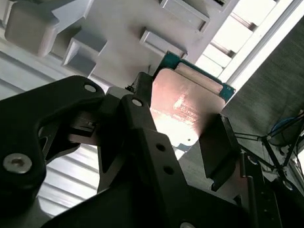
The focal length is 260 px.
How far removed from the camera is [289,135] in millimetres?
1358

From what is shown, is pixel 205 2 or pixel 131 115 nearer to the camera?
pixel 131 115

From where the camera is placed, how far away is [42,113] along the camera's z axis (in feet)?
0.273

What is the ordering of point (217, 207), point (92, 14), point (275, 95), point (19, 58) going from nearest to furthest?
1. point (217, 207)
2. point (92, 14)
3. point (19, 58)
4. point (275, 95)

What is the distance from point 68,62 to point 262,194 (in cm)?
26.9

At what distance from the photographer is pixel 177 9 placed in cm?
29.0

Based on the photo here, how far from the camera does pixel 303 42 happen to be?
1.129m

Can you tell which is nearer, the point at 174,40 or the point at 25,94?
the point at 25,94

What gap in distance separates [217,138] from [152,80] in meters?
0.047

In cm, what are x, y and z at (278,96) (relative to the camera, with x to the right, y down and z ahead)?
(63.6, -8.9, 128.0)

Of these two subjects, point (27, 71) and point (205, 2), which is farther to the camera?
point (27, 71)

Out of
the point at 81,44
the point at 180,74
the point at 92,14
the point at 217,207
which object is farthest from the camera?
the point at 92,14

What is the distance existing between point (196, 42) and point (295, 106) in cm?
120.3

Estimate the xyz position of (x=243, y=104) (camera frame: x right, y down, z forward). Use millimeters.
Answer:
(473, -47, 1324)

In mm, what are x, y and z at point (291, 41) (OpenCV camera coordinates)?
(617, -321, 1132)

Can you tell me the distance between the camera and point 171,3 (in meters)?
0.286

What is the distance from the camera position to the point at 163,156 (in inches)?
3.23

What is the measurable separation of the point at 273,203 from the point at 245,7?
10.63 inches

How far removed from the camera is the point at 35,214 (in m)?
0.066

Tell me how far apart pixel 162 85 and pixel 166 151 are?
6.0 centimetres

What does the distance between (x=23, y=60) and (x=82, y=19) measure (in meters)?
0.103

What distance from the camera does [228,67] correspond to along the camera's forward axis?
0.338m

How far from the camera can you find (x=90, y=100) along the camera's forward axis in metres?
0.101
